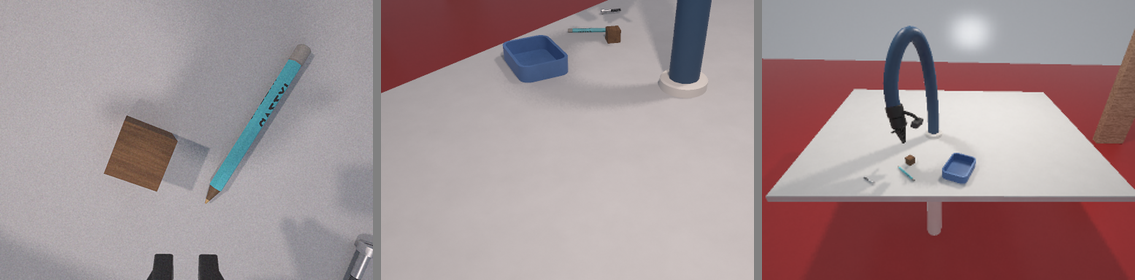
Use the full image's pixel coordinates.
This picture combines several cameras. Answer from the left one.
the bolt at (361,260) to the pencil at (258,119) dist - 5.4 in.
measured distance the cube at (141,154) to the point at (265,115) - 3.3 in.
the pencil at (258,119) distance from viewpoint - 7.4 in.
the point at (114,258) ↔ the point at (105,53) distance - 5.3 in.
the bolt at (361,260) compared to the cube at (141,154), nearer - The cube.
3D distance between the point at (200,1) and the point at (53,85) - 4.0 in.
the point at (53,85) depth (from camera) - 6.9 in.
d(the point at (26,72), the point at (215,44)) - 4.5 in.
